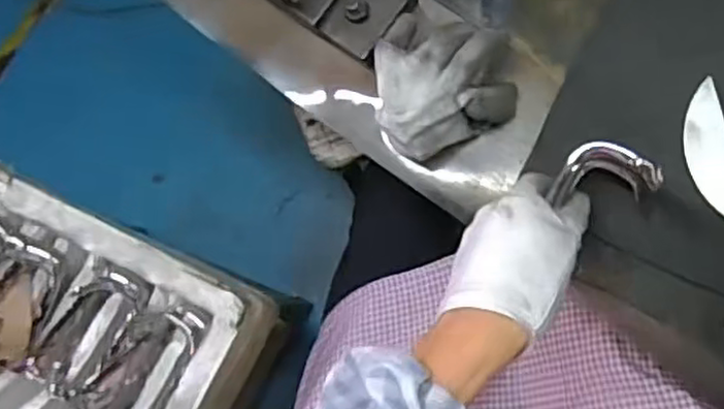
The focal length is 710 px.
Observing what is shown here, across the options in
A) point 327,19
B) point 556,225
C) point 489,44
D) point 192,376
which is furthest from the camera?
point 192,376

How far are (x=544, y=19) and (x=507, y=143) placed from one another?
0.10 metres

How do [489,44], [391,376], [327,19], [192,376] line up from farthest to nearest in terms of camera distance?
[192,376] → [327,19] → [489,44] → [391,376]

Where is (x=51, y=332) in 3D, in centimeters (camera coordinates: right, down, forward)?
(-25.2, 10.3, 67.8)

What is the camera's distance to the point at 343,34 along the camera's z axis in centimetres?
49.7

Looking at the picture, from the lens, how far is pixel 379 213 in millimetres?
762

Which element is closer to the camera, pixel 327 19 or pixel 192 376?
pixel 327 19

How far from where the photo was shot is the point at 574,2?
1.575 ft

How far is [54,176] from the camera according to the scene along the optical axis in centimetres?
154.5

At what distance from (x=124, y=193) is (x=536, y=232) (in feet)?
4.08

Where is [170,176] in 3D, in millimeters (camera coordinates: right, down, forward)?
(-355, -61, 1478)

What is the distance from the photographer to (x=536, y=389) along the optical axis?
537mm

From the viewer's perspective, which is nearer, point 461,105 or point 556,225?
point 556,225

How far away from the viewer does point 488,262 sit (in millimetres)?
382

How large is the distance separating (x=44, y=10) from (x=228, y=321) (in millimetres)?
1150

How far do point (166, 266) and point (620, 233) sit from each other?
0.37 metres

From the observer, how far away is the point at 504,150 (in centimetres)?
48.3

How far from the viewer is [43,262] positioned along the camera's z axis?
0.69m

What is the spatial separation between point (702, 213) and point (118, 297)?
487 mm

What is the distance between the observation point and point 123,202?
1486 mm

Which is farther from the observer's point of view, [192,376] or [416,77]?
[192,376]

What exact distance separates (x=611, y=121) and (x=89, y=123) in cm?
131.8

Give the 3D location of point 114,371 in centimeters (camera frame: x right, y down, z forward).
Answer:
(-19.0, 13.0, 64.1)
